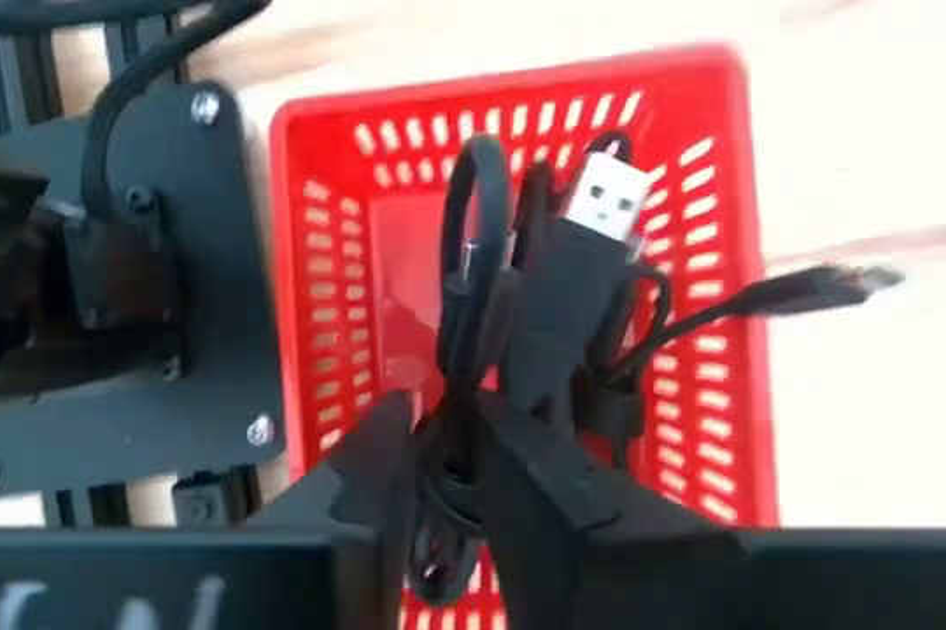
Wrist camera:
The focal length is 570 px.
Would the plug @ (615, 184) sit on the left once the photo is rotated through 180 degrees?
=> yes
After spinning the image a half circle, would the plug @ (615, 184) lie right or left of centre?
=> left
